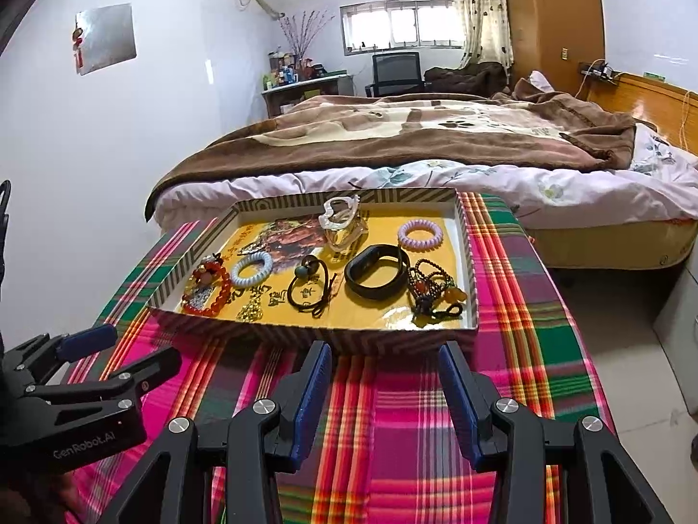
<question>Jaw opening for the black wristband located at column 367, row 259, in millimetres?</question>
<answer>58 millimeters</answer>
<question>Depth of the shallow yellow-floored tray located at column 284, row 224 from the viewer, in millimetres?</question>
<answer>394 millimeters</answer>
